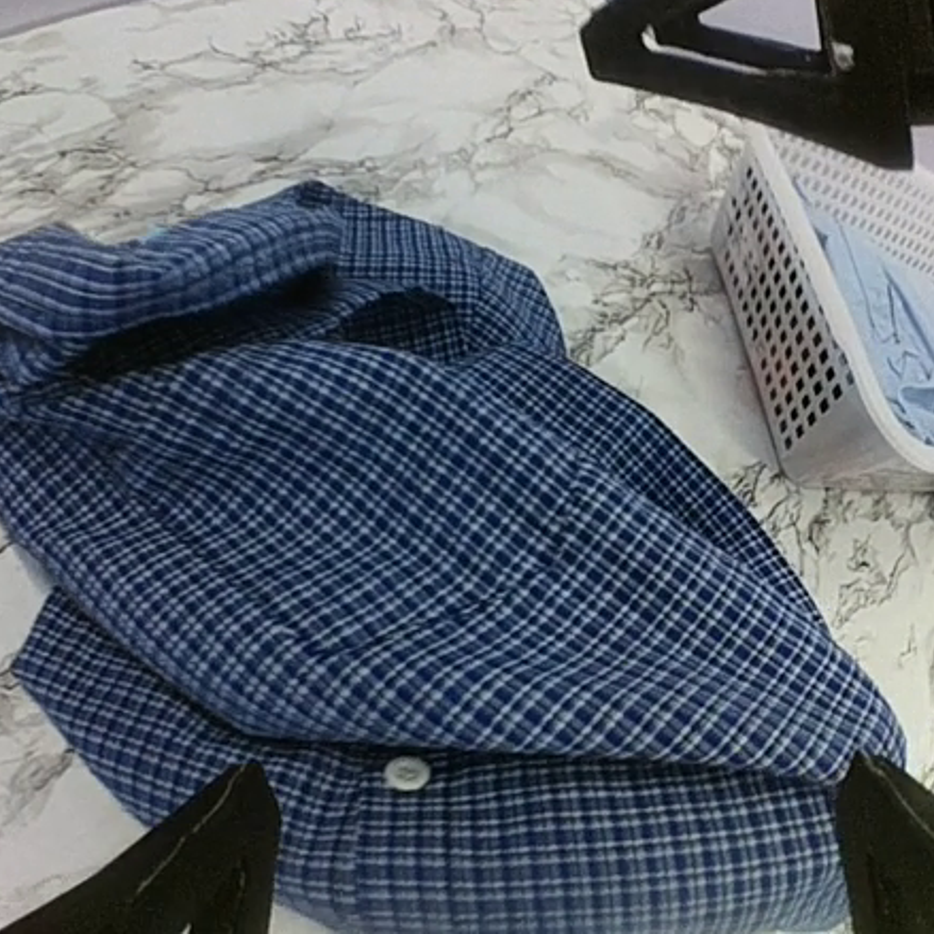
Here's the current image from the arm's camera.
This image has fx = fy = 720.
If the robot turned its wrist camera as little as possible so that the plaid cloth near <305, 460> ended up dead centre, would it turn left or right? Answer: left
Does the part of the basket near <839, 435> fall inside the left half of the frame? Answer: no
